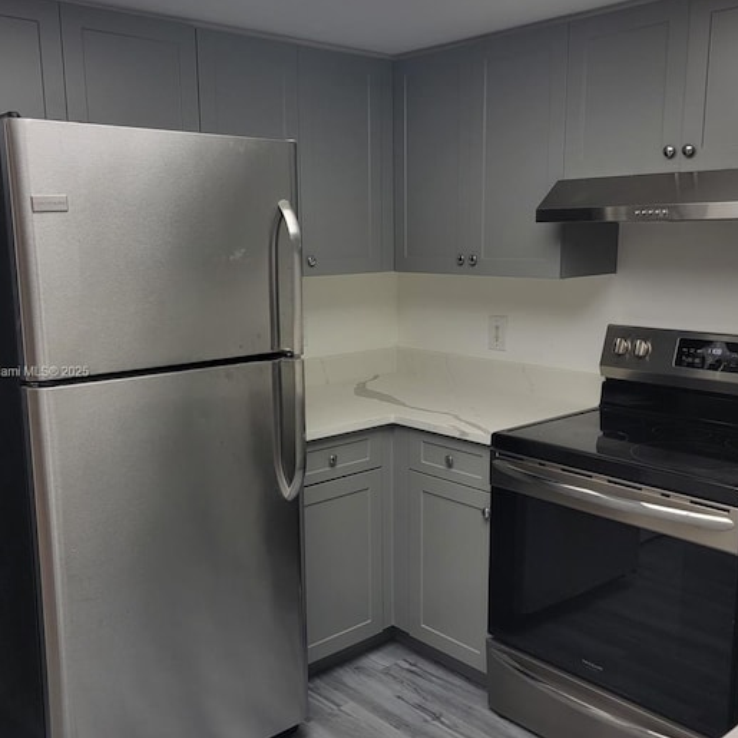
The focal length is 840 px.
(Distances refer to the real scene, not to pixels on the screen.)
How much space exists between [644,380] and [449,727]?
122 centimetres

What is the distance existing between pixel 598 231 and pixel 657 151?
407 millimetres

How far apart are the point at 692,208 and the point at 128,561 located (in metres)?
1.66

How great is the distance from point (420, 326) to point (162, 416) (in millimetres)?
1655

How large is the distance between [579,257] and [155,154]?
139 centimetres

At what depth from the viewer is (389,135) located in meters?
3.10

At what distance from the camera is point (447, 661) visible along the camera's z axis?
2821mm

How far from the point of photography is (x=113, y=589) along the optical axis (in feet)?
6.47

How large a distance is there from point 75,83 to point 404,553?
1.78 m

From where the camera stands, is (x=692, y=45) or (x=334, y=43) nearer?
(x=692, y=45)

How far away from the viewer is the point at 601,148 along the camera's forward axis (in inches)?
98.0

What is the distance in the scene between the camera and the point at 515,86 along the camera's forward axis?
2692 millimetres

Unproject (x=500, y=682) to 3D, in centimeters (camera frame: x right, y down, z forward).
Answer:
(40, 95, 254)

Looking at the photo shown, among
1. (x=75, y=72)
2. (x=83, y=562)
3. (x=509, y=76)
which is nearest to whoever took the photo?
(x=83, y=562)

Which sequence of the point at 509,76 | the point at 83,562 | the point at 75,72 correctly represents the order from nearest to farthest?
the point at 83,562 < the point at 75,72 < the point at 509,76

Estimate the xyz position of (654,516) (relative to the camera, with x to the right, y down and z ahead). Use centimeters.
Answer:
(70, 36, 206)

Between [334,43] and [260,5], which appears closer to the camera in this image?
[260,5]

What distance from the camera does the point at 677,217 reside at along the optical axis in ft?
7.16

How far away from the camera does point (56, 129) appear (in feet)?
5.77

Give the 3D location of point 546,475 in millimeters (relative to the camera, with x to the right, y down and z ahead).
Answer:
(489, 292, 2309)

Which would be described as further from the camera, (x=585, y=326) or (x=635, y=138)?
(x=585, y=326)

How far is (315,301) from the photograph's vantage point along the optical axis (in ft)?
10.7

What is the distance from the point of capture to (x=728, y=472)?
6.62 feet
